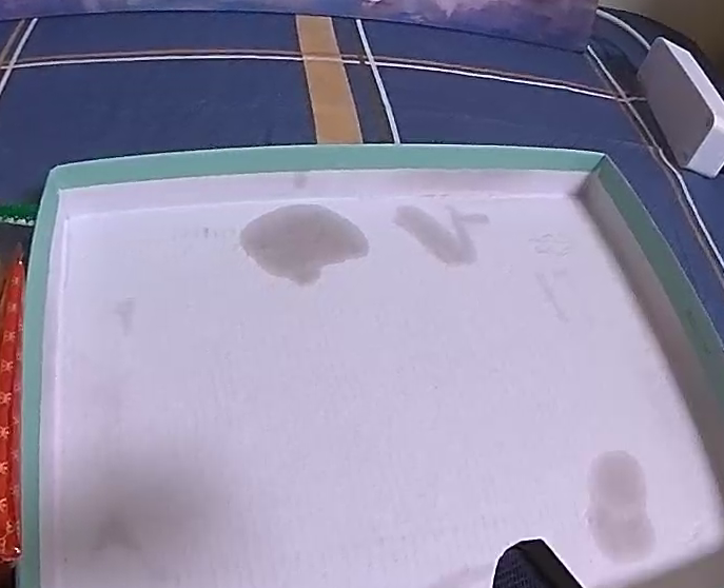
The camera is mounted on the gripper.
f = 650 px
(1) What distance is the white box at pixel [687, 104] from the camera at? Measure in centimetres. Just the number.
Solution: 41.5
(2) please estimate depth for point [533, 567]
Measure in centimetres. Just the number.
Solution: 9.4
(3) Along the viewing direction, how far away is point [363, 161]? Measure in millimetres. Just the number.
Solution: 311
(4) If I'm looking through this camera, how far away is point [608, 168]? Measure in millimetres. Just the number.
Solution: 343
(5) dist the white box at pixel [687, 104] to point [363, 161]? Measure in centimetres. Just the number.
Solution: 27.1
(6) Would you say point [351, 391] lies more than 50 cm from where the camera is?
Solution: No.
